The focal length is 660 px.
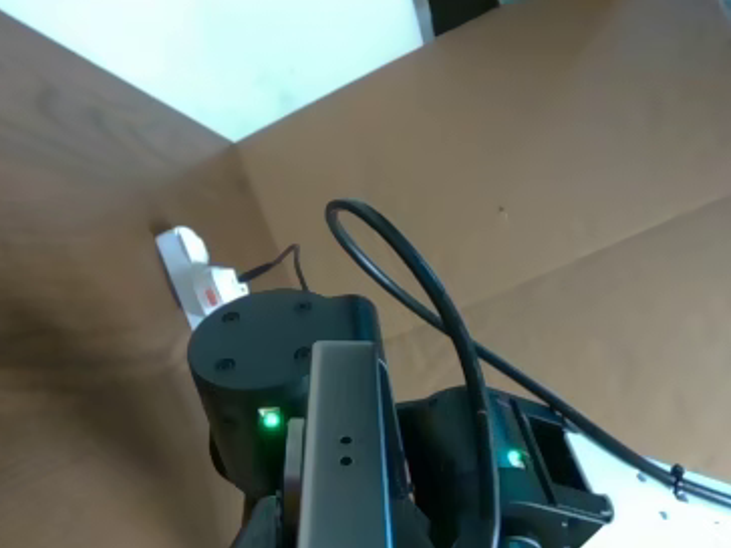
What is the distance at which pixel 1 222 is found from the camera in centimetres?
46.9

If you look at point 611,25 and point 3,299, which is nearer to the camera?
point 3,299

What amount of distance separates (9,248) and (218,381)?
323 mm

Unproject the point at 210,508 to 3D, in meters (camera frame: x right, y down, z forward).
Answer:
(-0.139, 0.209, 0.572)

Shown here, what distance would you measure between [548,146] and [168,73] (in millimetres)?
569

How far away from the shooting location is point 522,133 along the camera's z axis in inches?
40.70

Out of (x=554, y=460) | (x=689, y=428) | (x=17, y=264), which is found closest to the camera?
(x=554, y=460)

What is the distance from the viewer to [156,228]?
0.719m

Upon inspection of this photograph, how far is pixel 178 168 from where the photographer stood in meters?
0.859

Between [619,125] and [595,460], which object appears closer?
[595,460]

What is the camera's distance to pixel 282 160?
3.671 feet

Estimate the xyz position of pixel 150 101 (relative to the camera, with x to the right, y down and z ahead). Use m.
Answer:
(-0.286, -0.228, 0.870)

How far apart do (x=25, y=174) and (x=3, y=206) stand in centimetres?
5.4

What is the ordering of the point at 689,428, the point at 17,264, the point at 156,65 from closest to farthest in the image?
the point at 17,264, the point at 156,65, the point at 689,428

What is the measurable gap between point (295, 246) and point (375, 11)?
39.7cm

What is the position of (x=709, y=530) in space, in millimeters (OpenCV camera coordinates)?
(156, 116, 292)

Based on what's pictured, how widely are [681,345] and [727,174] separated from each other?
26.0 centimetres

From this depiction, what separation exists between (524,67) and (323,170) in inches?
14.06

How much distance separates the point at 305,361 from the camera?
0.747 ft

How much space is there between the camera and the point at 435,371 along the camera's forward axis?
1032mm

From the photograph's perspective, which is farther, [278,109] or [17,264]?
[278,109]

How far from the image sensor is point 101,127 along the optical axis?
2.284 ft

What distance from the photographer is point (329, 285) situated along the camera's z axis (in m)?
1.099
